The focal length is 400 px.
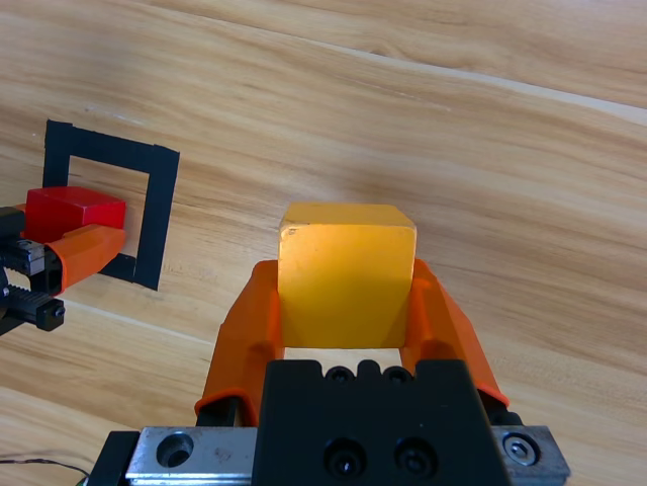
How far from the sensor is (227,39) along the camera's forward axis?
9.98 inches

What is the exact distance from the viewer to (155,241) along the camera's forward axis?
11.22 inches

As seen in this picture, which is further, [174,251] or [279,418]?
[174,251]

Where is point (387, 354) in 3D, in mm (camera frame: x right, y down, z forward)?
(44, 71, 271)

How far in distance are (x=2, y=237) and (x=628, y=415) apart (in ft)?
1.26

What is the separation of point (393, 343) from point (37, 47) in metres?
0.31

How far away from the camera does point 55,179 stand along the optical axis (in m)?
0.29

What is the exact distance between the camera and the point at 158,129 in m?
0.27

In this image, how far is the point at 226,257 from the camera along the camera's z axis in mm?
280

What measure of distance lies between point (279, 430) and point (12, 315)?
202mm

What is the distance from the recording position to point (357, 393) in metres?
0.07

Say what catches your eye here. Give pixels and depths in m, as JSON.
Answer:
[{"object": "yellow cube", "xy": [346, 269], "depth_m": 0.122}]

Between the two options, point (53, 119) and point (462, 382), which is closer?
point (462, 382)

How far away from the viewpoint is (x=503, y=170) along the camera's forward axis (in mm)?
245

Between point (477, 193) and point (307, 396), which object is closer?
point (307, 396)

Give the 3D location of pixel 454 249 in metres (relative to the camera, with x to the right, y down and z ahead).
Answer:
(0.085, -0.001, 0.258)

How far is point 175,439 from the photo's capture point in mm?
78

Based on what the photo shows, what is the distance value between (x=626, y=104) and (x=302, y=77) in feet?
0.64
